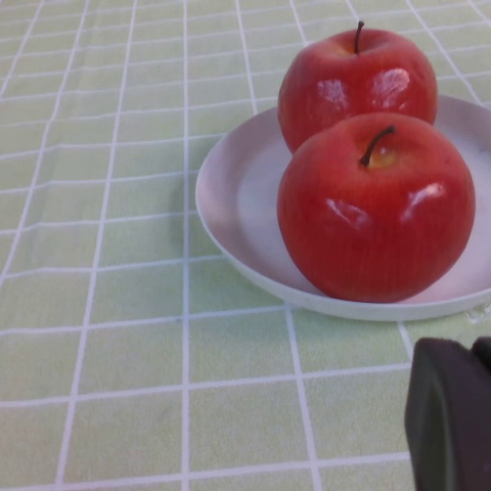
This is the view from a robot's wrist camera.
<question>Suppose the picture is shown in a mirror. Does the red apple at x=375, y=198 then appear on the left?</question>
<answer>Yes.</answer>
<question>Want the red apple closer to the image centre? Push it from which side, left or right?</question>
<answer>Right.</answer>
